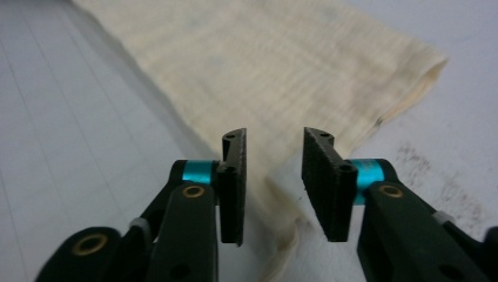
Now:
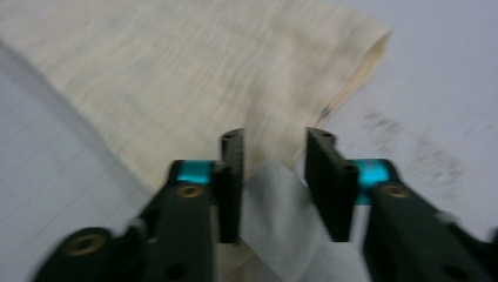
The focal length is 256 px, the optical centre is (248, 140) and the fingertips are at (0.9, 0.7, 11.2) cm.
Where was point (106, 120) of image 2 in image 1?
[181, 97]
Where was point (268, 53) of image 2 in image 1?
[332, 70]
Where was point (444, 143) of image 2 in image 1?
[471, 190]
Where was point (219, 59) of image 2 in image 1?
[285, 66]
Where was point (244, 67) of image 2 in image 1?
[309, 78]
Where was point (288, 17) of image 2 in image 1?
[353, 43]
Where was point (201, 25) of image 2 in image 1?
[272, 36]
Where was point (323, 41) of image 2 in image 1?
[384, 66]
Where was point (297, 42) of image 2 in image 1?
[360, 64]
